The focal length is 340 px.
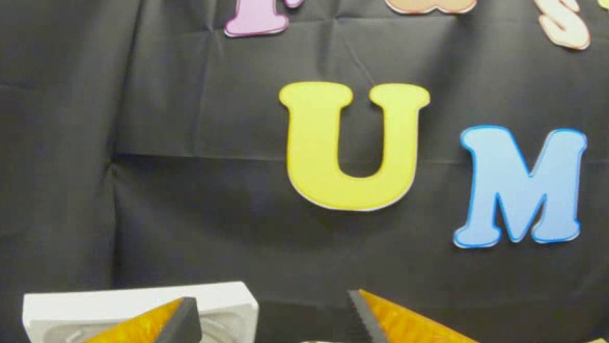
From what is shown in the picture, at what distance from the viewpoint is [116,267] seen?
35.45 inches

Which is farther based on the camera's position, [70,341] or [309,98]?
[309,98]

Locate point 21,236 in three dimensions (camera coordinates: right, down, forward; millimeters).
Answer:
(-681, 196, 576)

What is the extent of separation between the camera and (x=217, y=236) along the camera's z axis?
84.5cm

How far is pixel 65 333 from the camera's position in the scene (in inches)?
8.53

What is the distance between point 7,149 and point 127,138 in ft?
1.287

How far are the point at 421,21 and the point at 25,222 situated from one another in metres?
1.174

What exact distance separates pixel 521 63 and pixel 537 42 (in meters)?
0.107

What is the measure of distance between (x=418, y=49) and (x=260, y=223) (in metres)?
0.646

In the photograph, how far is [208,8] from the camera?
35.06 inches

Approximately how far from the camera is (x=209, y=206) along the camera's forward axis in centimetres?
85.1

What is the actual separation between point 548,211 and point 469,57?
1.576 feet

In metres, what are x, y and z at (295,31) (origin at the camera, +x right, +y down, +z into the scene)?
(-0.018, -0.433, 0.834)

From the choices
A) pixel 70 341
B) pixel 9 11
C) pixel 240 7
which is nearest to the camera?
pixel 70 341

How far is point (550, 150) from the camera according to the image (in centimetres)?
66.3

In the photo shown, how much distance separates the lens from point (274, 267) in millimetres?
816

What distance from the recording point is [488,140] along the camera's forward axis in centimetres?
70.8

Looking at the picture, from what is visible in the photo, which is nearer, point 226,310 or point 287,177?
point 226,310

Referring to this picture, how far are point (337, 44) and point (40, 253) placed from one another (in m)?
1.002

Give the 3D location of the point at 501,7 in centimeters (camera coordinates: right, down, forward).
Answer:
(56.5, -49.4, 69.3)

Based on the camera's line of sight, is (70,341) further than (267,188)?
No

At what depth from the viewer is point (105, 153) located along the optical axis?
86.3 cm

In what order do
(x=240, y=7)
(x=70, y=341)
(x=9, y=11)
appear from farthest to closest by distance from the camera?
1. (x=240, y=7)
2. (x=9, y=11)
3. (x=70, y=341)
